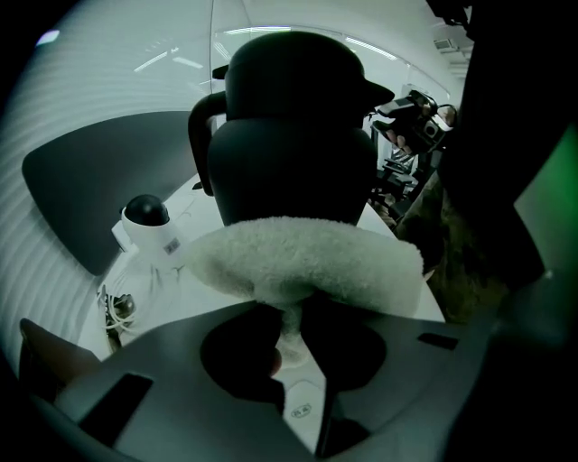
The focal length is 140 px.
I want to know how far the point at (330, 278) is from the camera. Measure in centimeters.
about 8.3 centimeters
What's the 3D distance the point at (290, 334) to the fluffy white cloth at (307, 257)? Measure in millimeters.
about 69 millimeters
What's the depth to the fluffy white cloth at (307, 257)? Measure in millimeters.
about 83 millimeters
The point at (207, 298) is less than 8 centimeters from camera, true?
no
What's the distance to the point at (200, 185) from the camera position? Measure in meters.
about 0.383 meters
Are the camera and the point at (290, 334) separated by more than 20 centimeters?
no
